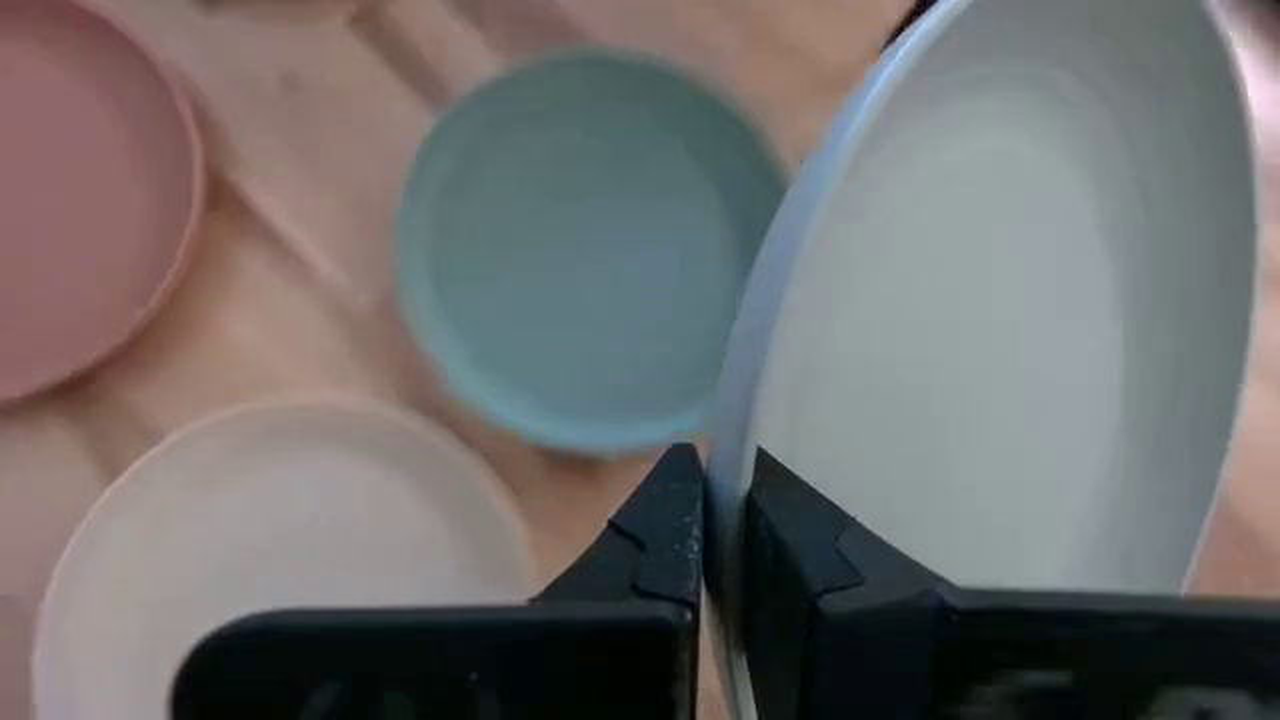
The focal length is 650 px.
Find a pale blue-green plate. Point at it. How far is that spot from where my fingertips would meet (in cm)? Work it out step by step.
Where the fingertips would meet: at (713, 470), depth ~ 10.9 cm
Pale blue-green plate: at (593, 193), depth ~ 31.3 cm
Ahead = object depth - fingertip depth = 31.3 - 10.9 = 20.4 cm
Right of the fingertips ~ -3.8 cm
Down from the fingertips ~ -9.9 cm
Total distance = sqrt(ahead**2 + right**2 + down**2) = sqrt(20.4**2 + (-3.8)**2 + (-9.9)**2) = 23.0 cm
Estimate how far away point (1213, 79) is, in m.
0.150
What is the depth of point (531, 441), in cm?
28.2
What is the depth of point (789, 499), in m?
0.082
